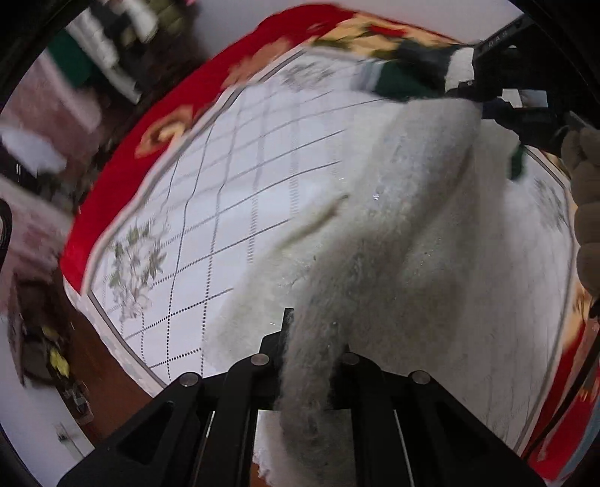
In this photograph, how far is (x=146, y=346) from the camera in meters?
0.246

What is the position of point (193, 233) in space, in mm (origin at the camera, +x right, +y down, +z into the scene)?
(-155, -25, 299)

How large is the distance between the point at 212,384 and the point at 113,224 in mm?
424

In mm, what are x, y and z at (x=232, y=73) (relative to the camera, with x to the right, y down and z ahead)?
(-180, -455, 435)

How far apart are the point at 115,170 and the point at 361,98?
1.818 feet

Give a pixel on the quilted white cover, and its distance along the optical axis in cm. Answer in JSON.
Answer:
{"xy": [233, 210], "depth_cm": 30.4}

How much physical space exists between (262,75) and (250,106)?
5.22 inches

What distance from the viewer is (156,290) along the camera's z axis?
0.272 m

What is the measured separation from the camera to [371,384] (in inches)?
2.56

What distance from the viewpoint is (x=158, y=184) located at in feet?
1.129

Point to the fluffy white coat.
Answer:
(405, 210)

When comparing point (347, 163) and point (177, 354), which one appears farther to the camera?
point (347, 163)

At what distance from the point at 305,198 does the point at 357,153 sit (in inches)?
4.14

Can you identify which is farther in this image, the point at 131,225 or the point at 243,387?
the point at 131,225

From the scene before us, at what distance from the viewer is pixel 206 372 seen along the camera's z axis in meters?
0.227

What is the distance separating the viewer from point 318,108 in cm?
35.1

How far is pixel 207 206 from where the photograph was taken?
31.2 cm

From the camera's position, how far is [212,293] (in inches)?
10.31

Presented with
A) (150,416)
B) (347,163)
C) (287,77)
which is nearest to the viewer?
(150,416)
